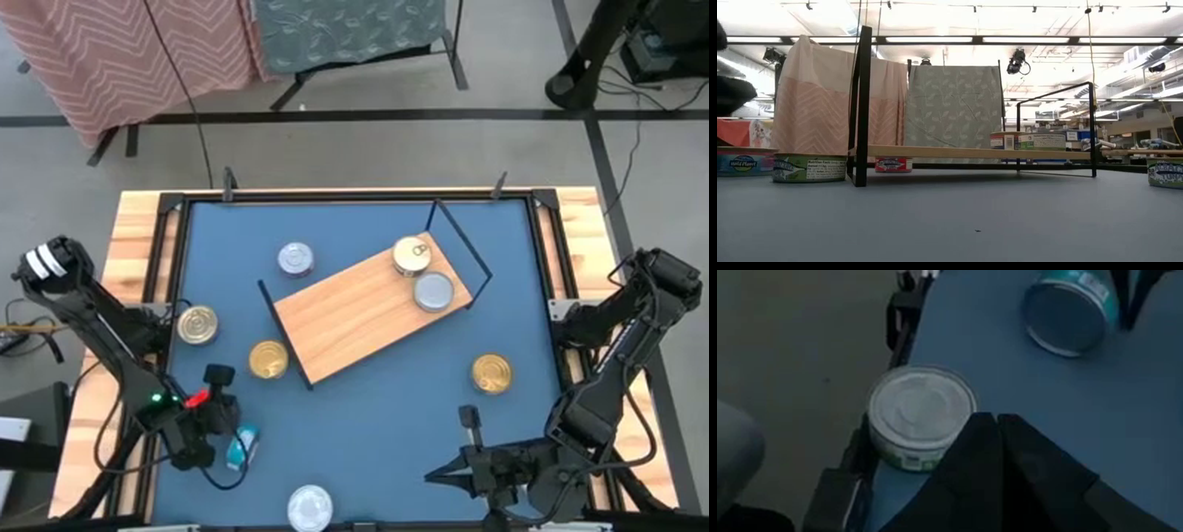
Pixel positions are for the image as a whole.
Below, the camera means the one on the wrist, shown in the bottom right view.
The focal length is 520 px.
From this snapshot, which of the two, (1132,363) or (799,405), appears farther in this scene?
(799,405)

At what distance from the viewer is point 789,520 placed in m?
1.20

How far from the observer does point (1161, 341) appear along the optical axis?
0.51 m

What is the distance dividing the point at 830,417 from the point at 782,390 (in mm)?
178

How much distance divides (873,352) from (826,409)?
25.7 centimetres

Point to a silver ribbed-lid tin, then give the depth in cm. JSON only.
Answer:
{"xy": [921, 414], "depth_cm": 39.3}

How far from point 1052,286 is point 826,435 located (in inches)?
42.40

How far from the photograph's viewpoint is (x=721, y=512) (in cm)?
109.5

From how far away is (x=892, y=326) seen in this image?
0.53 m

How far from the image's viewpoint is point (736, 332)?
1648mm

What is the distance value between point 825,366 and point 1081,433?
125.5cm

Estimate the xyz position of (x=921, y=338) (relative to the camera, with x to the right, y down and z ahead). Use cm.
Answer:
(-2.7, -6.0, 48.9)

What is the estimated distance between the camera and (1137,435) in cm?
43.5

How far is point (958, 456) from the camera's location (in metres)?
0.08

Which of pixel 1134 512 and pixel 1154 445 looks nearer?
pixel 1134 512

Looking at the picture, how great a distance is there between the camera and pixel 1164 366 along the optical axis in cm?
49.0

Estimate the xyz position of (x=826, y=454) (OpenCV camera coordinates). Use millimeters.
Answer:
(-320, 137, 1381)
